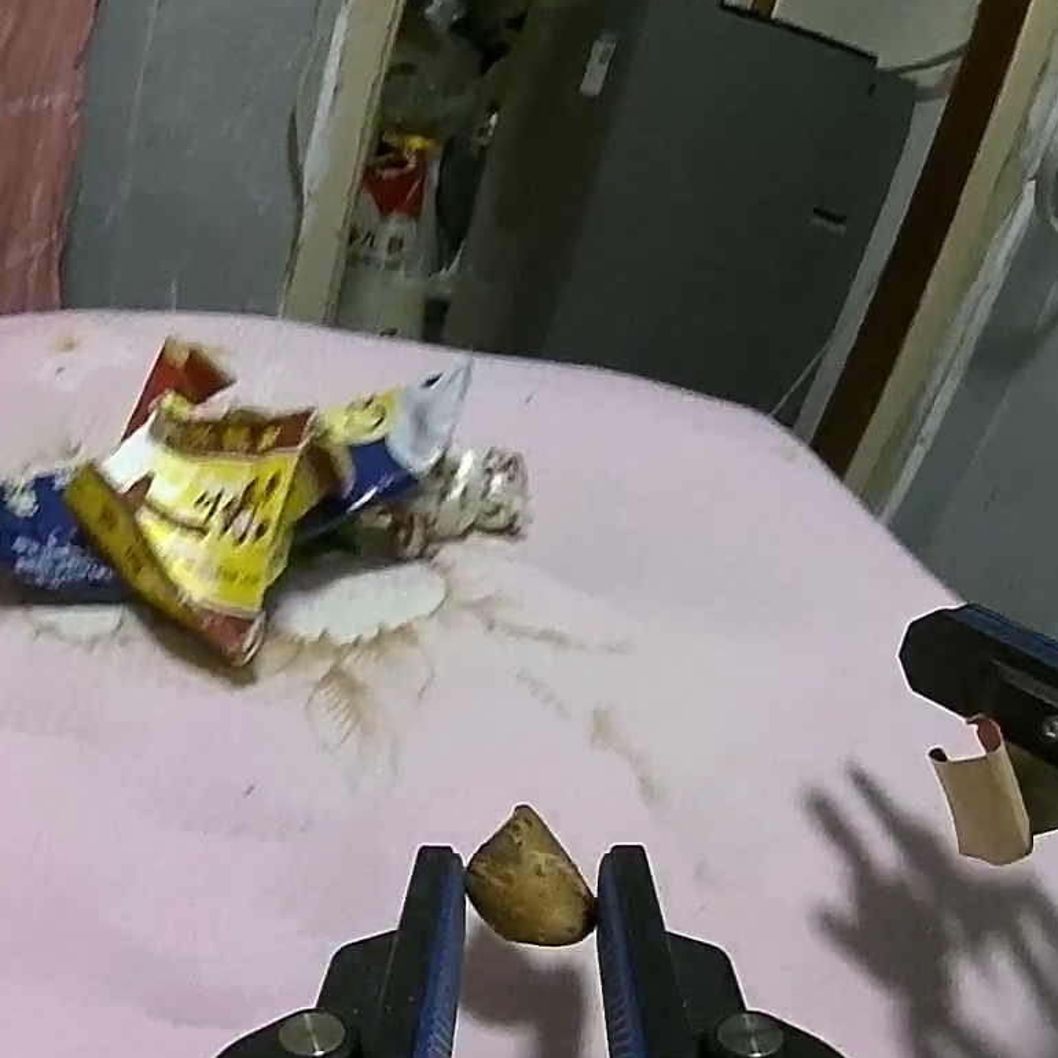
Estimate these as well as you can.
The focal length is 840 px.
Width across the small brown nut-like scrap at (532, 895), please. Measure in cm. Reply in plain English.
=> A gripper closing on the small brown nut-like scrap at (532, 895) needs an opening of about 1.6 centimetres.
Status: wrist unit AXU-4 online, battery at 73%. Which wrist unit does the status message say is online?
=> The wrist unit that is online is AXU-4.
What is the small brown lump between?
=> The small brown lump is between the two jaws of the gripper at the bottom of the photo.
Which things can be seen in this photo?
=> In view are crumpled colourful wrappers, a pink surface, a small brown lump, black and blue gripper jaws, a curved beige piece, a tall grey cabinet-like object and a doorway.
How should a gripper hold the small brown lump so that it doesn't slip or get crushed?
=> Gently but firmly, from both sides
